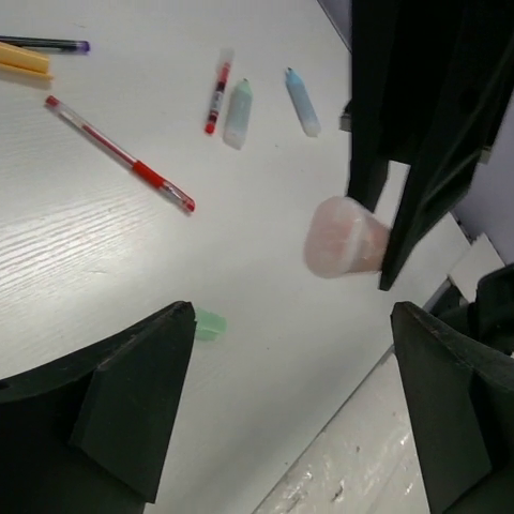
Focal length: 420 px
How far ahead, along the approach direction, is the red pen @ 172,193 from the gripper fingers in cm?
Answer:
21.3 cm.
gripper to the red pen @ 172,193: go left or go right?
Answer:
Left.
